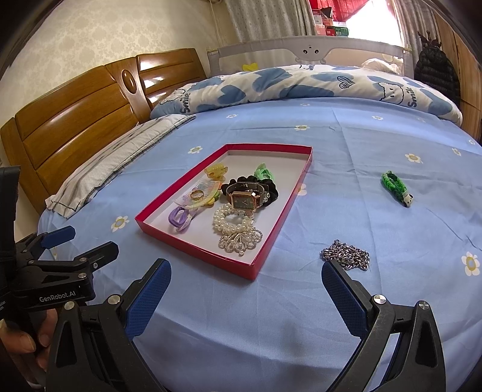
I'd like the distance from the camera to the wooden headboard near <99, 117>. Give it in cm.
About 70.5 cm.
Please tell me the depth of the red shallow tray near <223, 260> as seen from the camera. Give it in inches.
7.0 in, roughly.
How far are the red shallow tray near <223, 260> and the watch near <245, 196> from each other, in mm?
Roughly 88 mm.
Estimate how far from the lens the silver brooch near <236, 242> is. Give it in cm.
Depth: 21.9 cm.
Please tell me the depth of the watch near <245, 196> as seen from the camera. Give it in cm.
The watch near <245, 196> sits about 23.1 cm away.
